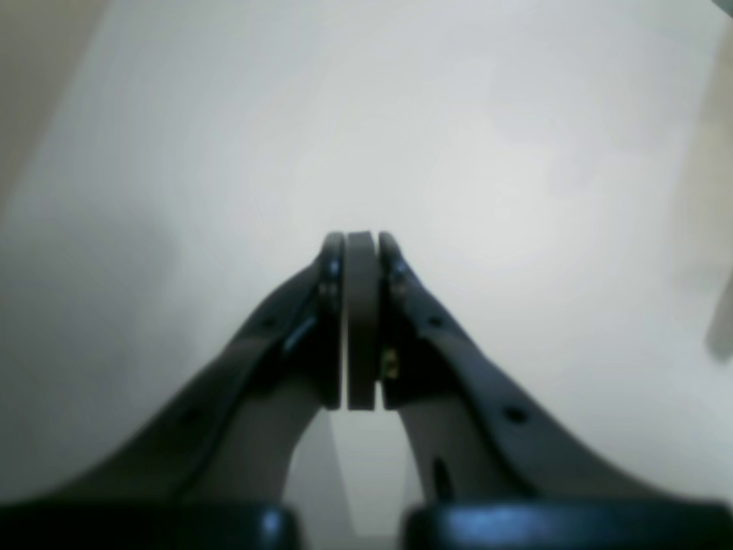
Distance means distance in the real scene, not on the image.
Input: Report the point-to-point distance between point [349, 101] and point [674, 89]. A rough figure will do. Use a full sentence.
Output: The Euclidean distance from point [349, 101] to point [674, 89] measures 160 millimeters.
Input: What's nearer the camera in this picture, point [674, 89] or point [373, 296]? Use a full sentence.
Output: Of point [674, 89] and point [373, 296], nearest the camera position is point [373, 296].
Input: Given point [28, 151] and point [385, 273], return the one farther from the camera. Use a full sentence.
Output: Checking point [28, 151] against point [385, 273], the farther from the camera turns out to be point [28, 151].
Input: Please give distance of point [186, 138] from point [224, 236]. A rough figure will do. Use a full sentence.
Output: In the real scene, point [186, 138] and point [224, 236] are separated by 58 millimeters, point to point.
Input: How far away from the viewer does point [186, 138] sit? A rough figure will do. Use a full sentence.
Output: Point [186, 138] is at a depth of 219 millimeters.
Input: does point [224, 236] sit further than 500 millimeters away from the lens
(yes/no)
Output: No.
